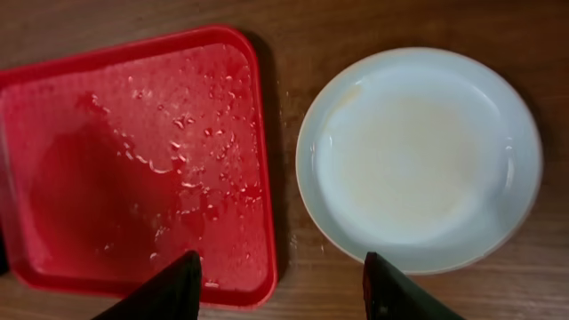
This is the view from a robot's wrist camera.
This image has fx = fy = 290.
1. camera to point 283,81 distance pls
Close to 28.6 centimetres.
2. So how far away from us is point 274,109 in this picture?
It's about 29.1 centimetres away.
3. Point 548,52 nearer to the lens than point 49,198?
yes
4. Estimate depth: point 161,143.
About 33.0 centimetres from the camera.
